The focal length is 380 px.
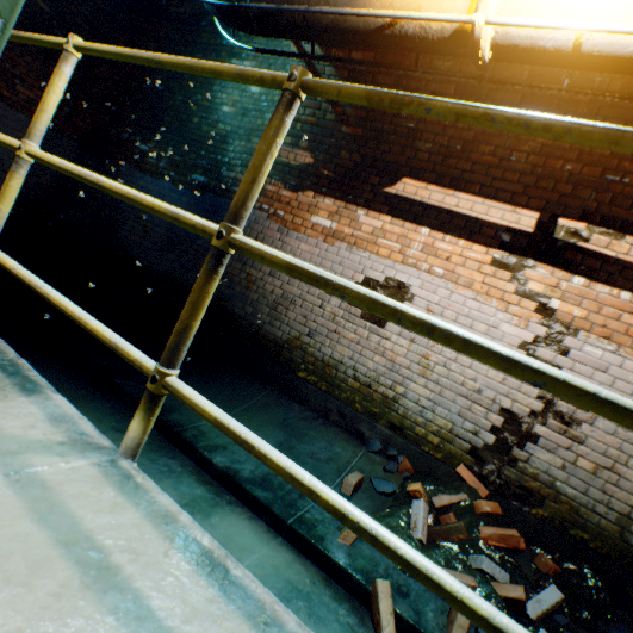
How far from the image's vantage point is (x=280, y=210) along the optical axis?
16.3 ft

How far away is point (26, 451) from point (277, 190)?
449 centimetres

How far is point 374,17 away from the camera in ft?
8.23

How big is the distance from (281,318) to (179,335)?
361 cm

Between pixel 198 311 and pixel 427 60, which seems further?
pixel 427 60

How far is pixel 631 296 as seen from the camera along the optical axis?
3198mm

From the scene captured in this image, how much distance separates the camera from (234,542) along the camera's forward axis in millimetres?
2508

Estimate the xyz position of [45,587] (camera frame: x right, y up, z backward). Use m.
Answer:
(-0.48, -0.48, -0.71)

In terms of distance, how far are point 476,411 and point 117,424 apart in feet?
10.5

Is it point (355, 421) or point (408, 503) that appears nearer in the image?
point (408, 503)

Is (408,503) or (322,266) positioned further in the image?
(322,266)

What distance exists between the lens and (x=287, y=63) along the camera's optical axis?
529cm

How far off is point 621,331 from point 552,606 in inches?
86.8

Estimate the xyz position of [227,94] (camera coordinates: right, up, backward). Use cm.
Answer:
(-135, 337, -575)

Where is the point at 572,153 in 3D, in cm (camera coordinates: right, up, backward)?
(229, 146, -329)

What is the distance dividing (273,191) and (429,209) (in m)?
2.11

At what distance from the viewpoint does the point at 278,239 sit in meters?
4.93

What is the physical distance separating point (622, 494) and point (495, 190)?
2.89 m

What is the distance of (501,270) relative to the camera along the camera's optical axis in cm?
367

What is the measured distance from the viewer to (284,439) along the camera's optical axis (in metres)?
3.78

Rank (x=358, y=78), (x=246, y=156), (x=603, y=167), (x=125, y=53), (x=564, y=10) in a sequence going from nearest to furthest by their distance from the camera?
(x=125, y=53) < (x=564, y=10) < (x=603, y=167) < (x=358, y=78) < (x=246, y=156)

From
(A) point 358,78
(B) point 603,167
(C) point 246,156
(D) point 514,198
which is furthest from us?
(C) point 246,156

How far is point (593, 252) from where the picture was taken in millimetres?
3328
